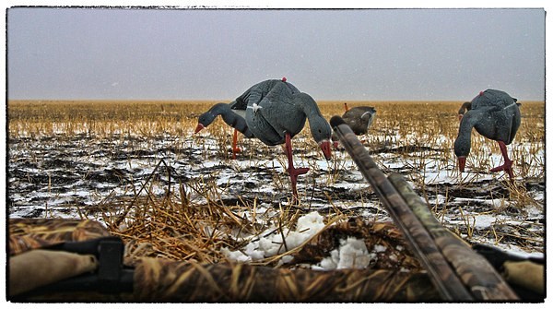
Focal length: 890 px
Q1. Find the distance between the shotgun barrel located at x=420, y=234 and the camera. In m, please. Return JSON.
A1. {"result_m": 1.33}

